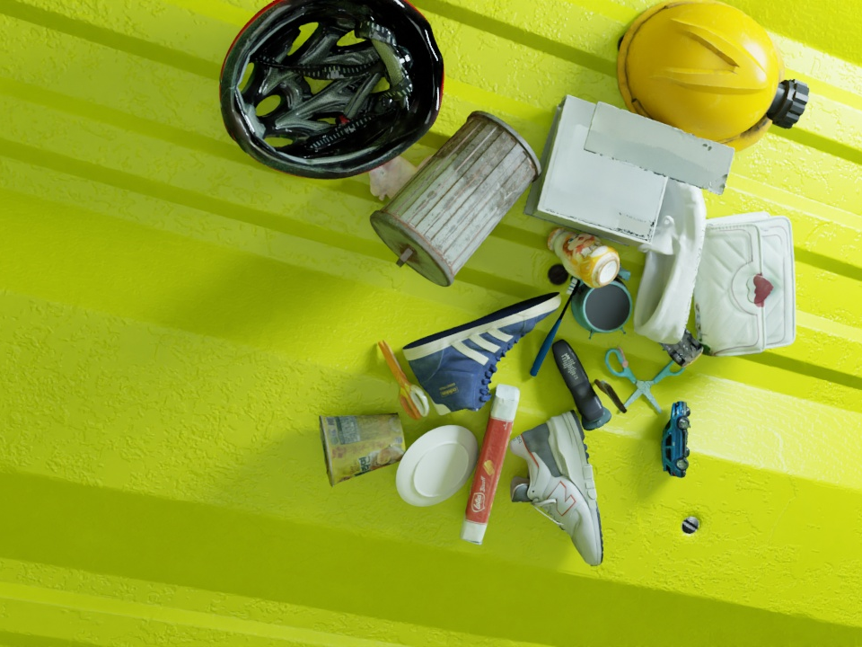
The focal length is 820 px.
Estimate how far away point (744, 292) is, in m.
1.159
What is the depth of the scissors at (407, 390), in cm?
115.9
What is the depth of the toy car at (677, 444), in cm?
126.4
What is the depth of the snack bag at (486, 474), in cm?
119.9
